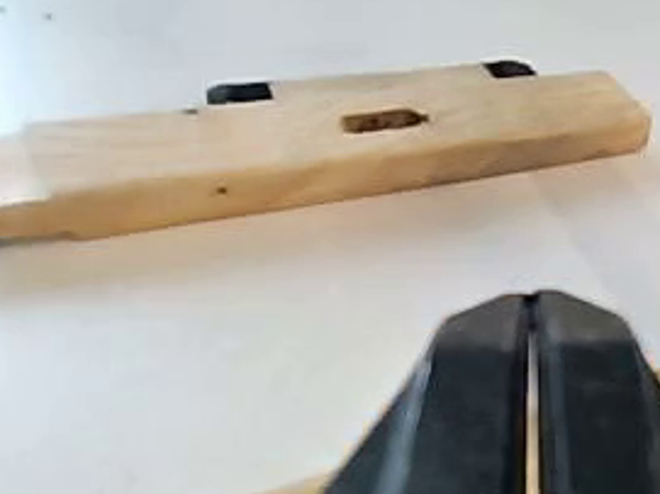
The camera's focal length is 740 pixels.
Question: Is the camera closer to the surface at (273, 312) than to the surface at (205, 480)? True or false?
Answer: False

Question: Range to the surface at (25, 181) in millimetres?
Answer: 243 mm

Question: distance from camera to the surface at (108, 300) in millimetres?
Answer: 233 mm

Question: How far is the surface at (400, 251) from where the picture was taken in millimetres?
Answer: 247 mm

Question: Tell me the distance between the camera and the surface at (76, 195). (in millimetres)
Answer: 241 mm

